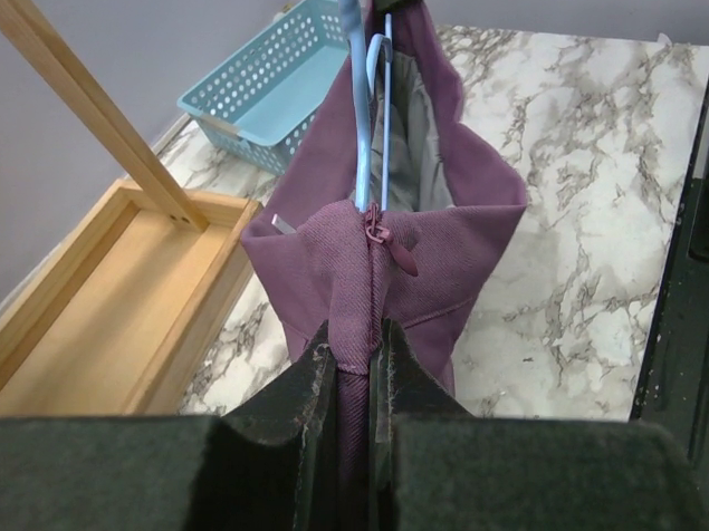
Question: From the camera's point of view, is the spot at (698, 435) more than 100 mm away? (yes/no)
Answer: yes

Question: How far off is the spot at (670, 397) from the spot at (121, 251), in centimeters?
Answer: 64.5 cm

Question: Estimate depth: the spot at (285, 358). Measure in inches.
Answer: 19.9 in

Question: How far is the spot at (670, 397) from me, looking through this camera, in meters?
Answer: 0.390 m

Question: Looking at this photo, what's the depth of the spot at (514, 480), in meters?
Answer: 0.030 m

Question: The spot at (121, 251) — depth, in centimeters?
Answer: 65.3 cm

